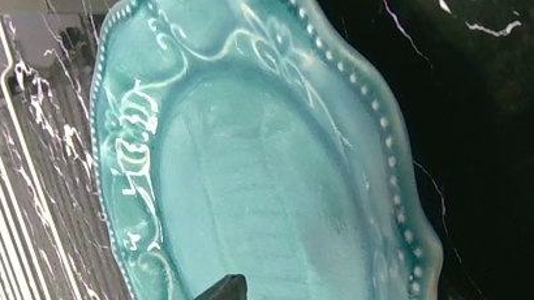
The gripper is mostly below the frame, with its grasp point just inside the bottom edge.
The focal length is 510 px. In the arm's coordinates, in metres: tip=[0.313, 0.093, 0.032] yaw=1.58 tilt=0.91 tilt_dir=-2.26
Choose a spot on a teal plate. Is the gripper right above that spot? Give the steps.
Teal plate: pixel (250, 138)
Spot straight below the gripper: (362, 277)
Error right in the image: about -0.050 m
Error up in the image: about 0.036 m
Image right, in the arm's axes = (cos(yaw), sin(yaw)) = (cos(1.58), sin(1.58)) = (-0.009, 1.000)
Image up, in the arm's axes = (-sin(yaw), cos(yaw)) = (-1.000, -0.009)
Move = error right * image right + error up * image up = -0.050 * (-0.009, 1.000) + 0.036 * (-1.000, -0.009) = (-0.036, -0.050) m
New position = tip + move = (0.313, 0.093) + (-0.036, -0.050) = (0.277, 0.043) m
Length of the move = sqrt((-0.036)^2 + (-0.050)^2) = 0.062 m
Lined up (within 0.02 m)? 0.062 >= 0.02, so no
